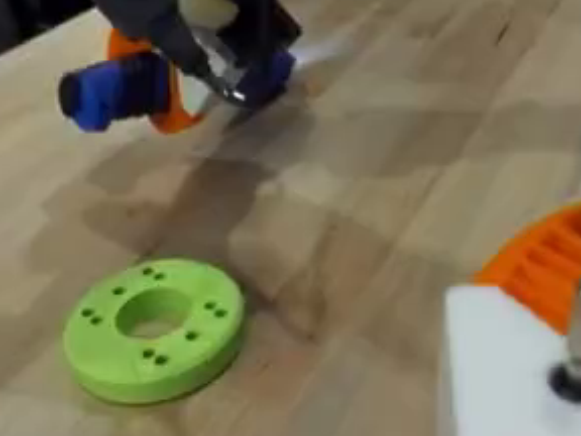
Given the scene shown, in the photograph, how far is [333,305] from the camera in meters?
0.410

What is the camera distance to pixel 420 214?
466mm

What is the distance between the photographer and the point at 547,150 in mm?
510

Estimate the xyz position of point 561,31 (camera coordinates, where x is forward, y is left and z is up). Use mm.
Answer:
(670, -259, 179)

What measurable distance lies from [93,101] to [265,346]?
193 millimetres

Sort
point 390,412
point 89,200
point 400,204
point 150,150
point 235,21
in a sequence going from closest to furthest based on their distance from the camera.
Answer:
point 390,412 < point 235,21 < point 400,204 < point 89,200 < point 150,150

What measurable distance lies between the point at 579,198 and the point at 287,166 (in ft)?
0.670

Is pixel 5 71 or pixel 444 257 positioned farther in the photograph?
pixel 5 71

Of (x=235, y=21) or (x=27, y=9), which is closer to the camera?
(x=235, y=21)

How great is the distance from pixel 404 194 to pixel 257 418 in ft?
0.634

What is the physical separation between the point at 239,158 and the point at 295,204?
7.6 cm

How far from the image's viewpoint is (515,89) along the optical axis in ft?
1.926

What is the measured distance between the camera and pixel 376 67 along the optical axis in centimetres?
64.5

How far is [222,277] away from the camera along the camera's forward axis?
0.409 metres

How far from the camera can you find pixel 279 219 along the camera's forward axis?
0.482 m

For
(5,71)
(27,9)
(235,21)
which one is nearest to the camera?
(235,21)

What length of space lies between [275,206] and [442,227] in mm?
112

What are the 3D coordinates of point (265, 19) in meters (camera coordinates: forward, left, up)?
(0.412, 0.013, 0.110)

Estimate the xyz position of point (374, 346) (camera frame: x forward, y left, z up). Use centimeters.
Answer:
(38.2, -4.4, -6.7)

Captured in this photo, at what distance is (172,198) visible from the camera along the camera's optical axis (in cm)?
51.2

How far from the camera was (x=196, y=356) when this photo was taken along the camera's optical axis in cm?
36.8

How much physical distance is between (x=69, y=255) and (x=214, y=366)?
0.483 ft

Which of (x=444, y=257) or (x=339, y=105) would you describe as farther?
(x=339, y=105)
